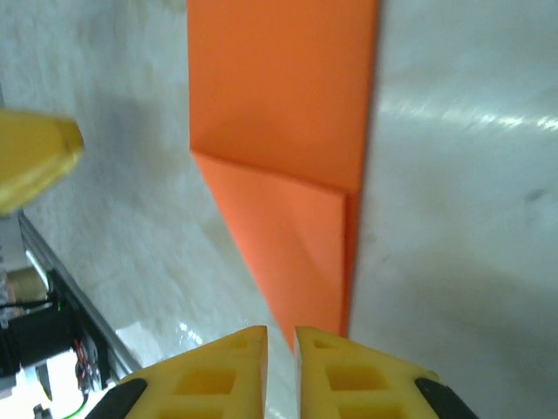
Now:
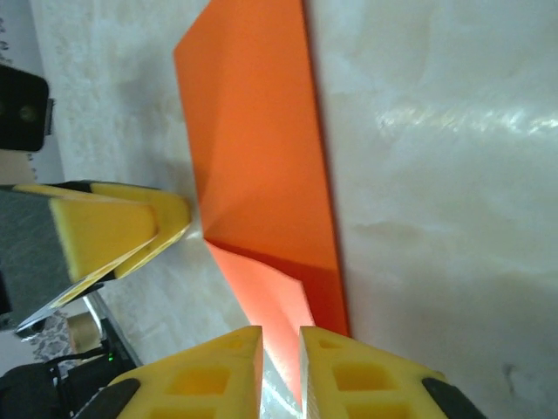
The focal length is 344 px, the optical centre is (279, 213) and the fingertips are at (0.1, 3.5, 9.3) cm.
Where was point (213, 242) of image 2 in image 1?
[203, 151]
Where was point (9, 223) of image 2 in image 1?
out of view
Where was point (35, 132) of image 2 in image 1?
out of view
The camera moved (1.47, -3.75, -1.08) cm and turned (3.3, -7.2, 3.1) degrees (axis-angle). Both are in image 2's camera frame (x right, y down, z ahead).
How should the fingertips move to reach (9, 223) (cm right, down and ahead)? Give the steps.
Match in image 1: out of view, so can't triangulate
Estimated depth ~ 13.5 cm
Right of the camera = (x - centre x) * depth / focal length = (9 - 279) * 13.5 / 344 = -10.6 cm
Down from the camera = (y - centre y) * depth / focal length = (223 - 213) * 13.5 / 344 = 0.4 cm
From the fingertips = (right, down, depth) - fingertips = (-10.6, 0.4, 13.5) - (0.1, 3.5, 9.3) = (-10.7, -3.1, 4.2) cm
Between the fingers? no
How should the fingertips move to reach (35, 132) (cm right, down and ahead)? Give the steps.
Match in image 1: out of view, so can't triangulate
Estimated depth ~ 19.2 cm
Right of the camera ~ -13.8 cm
Down from the camera ~ -4.6 cm
From the fingertips = (right, down, depth) - fingertips = (-13.8, -4.6, 19.2) - (0.1, 3.5, 9.3) = (-13.9, -8.1, 9.9) cm
Between the fingers? no
